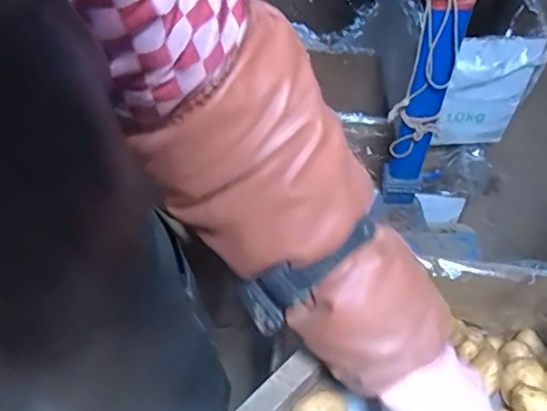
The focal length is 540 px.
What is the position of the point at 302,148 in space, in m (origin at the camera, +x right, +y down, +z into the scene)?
(0.019, -0.034, 0.335)

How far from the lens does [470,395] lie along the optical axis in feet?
1.262

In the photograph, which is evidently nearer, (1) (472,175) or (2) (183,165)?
(2) (183,165)

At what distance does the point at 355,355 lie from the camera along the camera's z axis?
1.232 ft

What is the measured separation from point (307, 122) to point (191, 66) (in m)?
0.087

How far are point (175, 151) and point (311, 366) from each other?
256 mm

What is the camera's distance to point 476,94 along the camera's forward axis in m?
1.105

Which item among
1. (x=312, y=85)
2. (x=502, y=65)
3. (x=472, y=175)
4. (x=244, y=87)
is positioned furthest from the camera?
(x=472, y=175)

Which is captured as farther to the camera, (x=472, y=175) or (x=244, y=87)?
(x=472, y=175)

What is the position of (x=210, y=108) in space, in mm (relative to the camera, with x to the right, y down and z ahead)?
(-35, -54, 312)

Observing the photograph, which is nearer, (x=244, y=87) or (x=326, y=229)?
(x=244, y=87)

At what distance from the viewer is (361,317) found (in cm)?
36.7

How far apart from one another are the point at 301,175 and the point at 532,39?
90.0 cm

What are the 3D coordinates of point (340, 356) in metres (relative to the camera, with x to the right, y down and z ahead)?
(0.050, 0.110, 0.384)

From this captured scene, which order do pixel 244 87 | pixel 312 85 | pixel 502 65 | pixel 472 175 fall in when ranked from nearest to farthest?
pixel 244 87 → pixel 312 85 → pixel 502 65 → pixel 472 175

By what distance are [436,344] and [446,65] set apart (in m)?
0.536

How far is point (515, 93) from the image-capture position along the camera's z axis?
113.2 centimetres

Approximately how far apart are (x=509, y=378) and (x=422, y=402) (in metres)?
0.163

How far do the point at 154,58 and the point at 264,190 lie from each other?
11.3 cm

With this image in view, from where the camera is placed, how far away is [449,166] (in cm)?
126.2

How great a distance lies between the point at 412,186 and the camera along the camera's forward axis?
1.072 metres

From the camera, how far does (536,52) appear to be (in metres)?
1.037

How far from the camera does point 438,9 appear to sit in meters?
0.728
